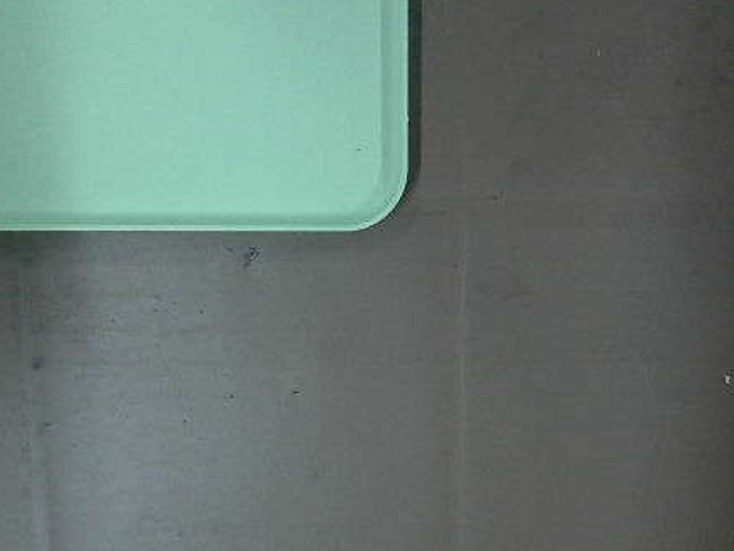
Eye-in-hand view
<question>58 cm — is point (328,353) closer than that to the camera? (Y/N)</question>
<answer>Y</answer>
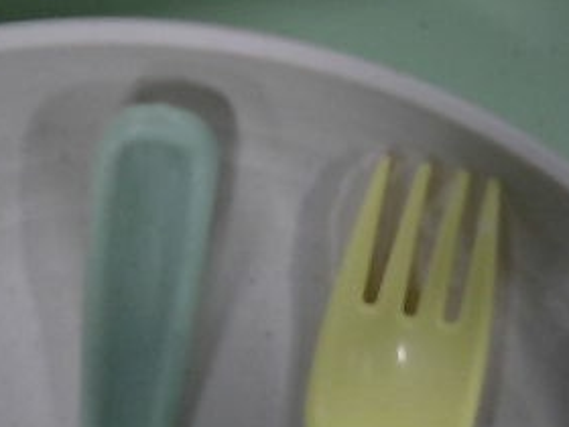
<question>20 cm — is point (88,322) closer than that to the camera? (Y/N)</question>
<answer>Y</answer>
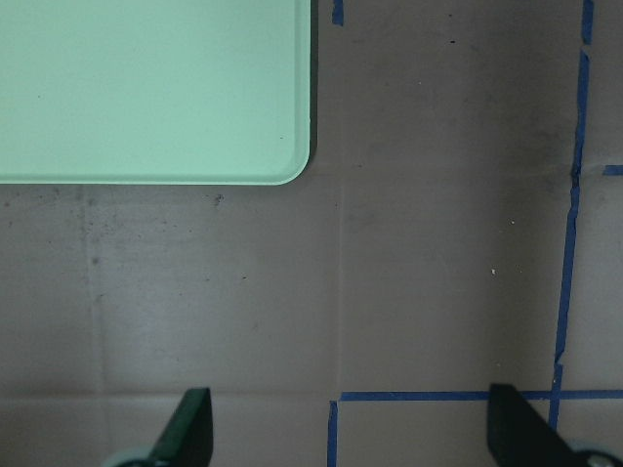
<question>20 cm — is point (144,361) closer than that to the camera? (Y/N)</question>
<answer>N</answer>
